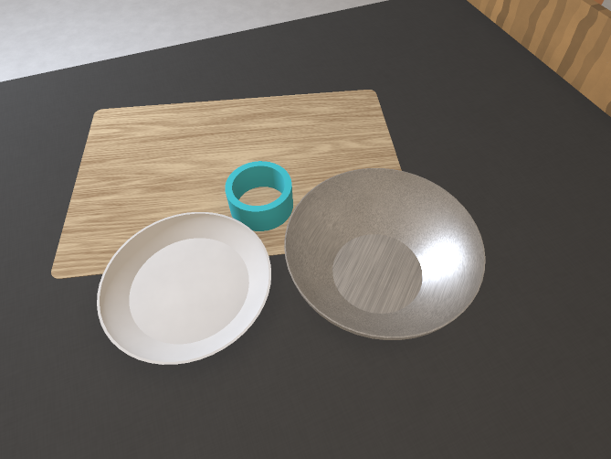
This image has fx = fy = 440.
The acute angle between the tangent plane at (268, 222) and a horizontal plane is 90 deg.
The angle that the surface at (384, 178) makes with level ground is 69 deg.
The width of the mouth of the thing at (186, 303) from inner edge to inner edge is 8 in.
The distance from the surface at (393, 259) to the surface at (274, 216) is 7 in.
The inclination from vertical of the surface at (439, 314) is 40 deg.
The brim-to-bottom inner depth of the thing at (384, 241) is 3 in.
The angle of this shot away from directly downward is 35 deg.
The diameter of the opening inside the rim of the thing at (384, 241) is 10 in.
